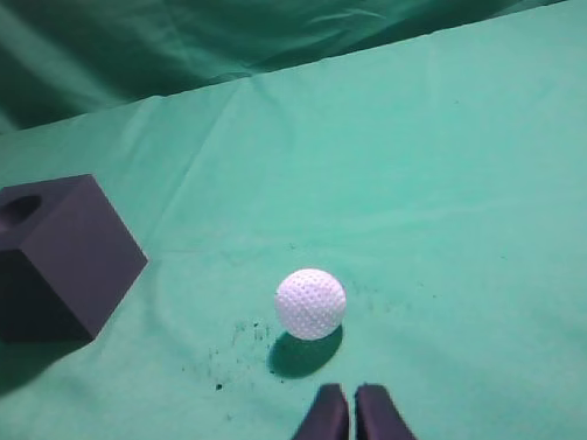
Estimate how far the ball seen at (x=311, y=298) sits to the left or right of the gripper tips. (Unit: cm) The side offset from the fingertips to the ball seen at (x=311, y=298) works out to 1.5 centimeters left.
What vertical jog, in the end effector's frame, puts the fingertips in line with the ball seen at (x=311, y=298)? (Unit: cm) The up/down move of the end effector in its own frame that lines it up with the ball seen at (x=311, y=298) is 6.9 centimeters down.
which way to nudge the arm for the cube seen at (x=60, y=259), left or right To reach the cube seen at (x=60, y=259), the hand has to go left.
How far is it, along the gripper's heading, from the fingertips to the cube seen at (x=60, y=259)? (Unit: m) Looking down the gripper's axis, the fingertips are behind the cube seen at (x=60, y=259) by 0.232 meters.
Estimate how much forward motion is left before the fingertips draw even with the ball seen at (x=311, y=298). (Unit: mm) The forward distance from the fingertips along the approach axis to the ball seen at (x=311, y=298) is 164 millimeters.
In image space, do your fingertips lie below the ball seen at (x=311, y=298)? Yes.
